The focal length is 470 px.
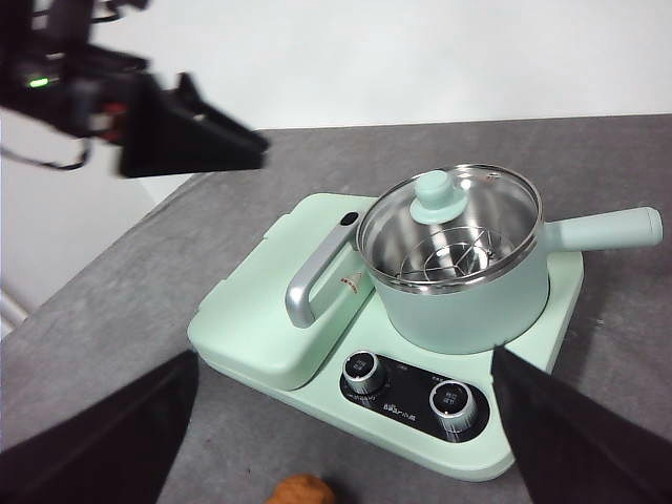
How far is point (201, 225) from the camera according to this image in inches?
33.45

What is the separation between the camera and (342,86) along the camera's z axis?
2.953ft

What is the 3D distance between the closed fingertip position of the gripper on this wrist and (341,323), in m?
0.34

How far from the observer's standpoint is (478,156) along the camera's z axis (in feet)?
2.36

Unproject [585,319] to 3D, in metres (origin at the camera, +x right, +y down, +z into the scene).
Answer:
(0.230, 0.066, 0.454)

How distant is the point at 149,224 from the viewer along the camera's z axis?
0.92m

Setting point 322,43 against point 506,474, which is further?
point 322,43

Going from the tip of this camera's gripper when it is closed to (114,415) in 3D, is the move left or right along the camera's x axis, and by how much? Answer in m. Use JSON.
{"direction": "left", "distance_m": 0.043}

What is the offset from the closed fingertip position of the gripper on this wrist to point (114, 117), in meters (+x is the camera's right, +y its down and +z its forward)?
(-0.143, -0.112, 0.171)

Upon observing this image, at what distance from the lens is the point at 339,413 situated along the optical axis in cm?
40.7

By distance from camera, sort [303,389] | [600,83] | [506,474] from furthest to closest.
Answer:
1. [600,83]
2. [303,389]
3. [506,474]

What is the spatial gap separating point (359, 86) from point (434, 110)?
15.0cm

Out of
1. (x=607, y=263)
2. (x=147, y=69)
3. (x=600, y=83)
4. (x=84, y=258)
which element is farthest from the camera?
(x=84, y=258)

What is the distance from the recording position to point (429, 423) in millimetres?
370

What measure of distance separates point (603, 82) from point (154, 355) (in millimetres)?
715

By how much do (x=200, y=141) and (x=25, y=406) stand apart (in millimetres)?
544

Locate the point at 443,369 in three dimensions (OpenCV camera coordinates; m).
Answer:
(0.084, 0.101, 0.403)

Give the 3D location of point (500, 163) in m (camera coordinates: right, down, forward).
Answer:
(0.226, -0.127, 0.688)

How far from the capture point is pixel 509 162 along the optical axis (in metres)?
0.68

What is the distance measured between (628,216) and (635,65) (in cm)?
37.3

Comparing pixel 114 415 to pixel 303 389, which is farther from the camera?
pixel 303 389

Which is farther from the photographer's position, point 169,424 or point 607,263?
point 607,263

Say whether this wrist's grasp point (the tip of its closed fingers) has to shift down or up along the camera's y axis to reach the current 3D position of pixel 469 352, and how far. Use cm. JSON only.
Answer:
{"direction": "down", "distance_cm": 5.7}

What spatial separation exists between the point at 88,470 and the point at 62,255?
5.057 ft

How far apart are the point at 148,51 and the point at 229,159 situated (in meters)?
0.96

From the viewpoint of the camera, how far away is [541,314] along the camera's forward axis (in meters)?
0.41

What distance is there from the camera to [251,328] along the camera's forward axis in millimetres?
475
